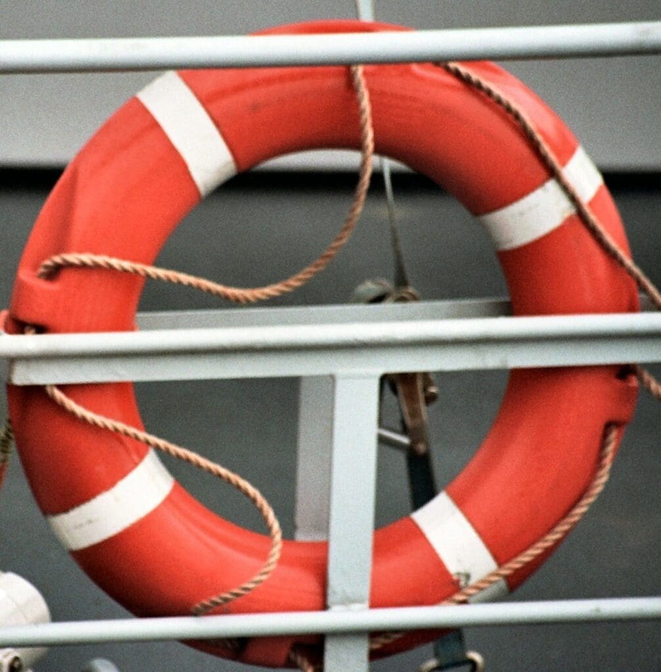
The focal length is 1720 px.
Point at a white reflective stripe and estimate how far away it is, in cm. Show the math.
Position in the image: (114, 506)
Edges: (60, 540), (168, 473)
Size in pixels = √((168 - 60)² + (540 - 473)²) = 127 px
True size ≈ 14.5 cm
Depth = focal length · true size / size in pixels = 1720 · 14.5 / 127 = 196.4 cm
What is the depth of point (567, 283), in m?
1.998
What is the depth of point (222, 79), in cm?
194.0
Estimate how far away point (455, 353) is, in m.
1.879
